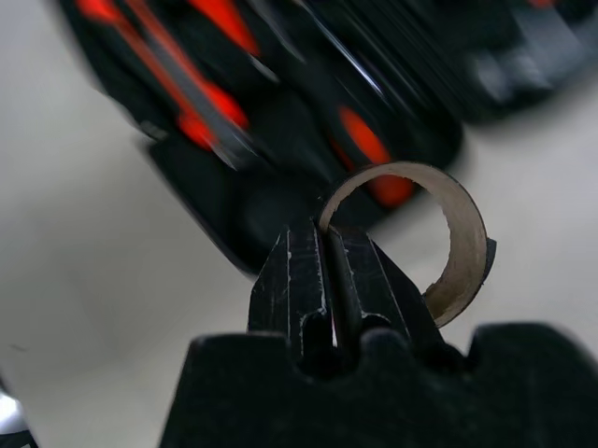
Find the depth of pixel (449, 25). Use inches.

about 7.6 in

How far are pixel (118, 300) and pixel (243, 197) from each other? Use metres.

about 0.078 m

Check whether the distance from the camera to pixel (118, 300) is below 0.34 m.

yep

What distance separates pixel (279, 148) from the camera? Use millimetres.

about 180 mm

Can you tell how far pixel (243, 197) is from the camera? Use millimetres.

about 176 mm

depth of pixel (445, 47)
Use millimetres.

about 190 mm

